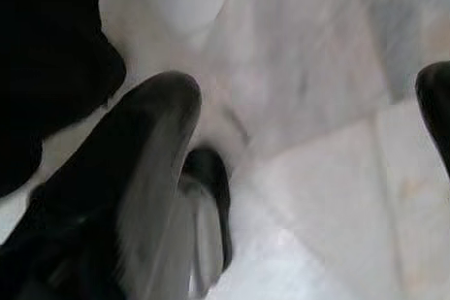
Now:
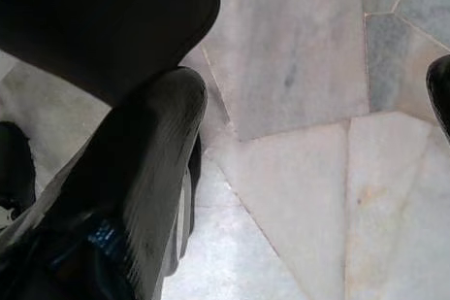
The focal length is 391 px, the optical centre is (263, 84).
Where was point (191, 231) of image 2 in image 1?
[230, 255]
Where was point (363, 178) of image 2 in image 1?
[396, 171]
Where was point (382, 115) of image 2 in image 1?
[406, 102]
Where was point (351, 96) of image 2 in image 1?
[365, 91]
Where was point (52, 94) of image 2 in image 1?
hidden
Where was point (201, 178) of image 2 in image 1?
[232, 202]
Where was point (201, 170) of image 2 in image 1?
[231, 195]
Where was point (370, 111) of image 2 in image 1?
[393, 100]
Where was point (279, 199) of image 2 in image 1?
[314, 208]
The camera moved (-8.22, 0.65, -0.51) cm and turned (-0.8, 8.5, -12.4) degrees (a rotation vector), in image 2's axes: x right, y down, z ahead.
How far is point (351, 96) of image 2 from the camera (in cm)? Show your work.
Match in image 1: (365, 91)
Lens distortion: small
Without the rotation = (365, 91) rotated by (0.8, -8.5, 12.4) degrees = (302, 100)
Parallax in x = 302 - 351 = -49 px
Pixels from centre = 302 - 263 = 39 px
Depth = (focal length * move right - pixels from centre * move ahead) / parallax = (391 * (-8.22) - 39 * (-0.51)) / (-49) = (-3214.02 - (-19.89)) / (-49) = -3194.13 / (-49) = 65.2 cm
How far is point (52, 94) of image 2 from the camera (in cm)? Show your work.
Match in image 1: hidden, so can't triangulate
Estimated depth: about 59.2 cm
